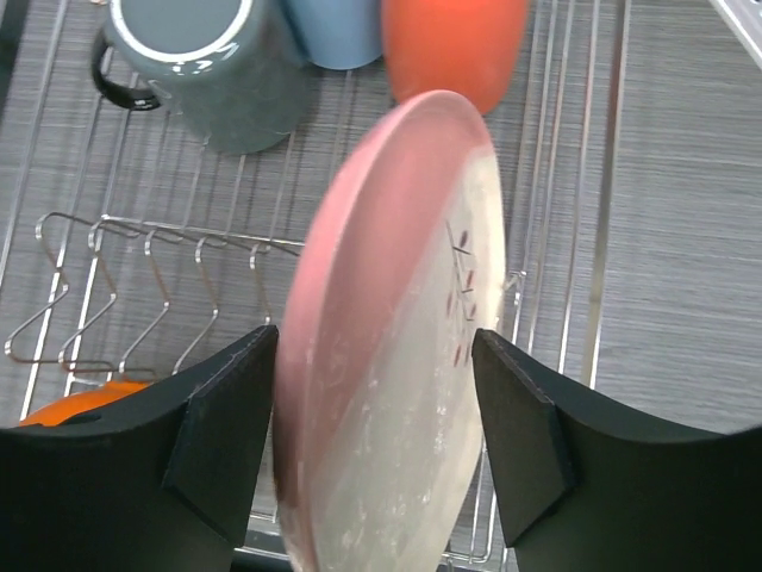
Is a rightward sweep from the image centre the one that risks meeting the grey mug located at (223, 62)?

No

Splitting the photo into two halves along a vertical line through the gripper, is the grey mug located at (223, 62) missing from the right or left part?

Right

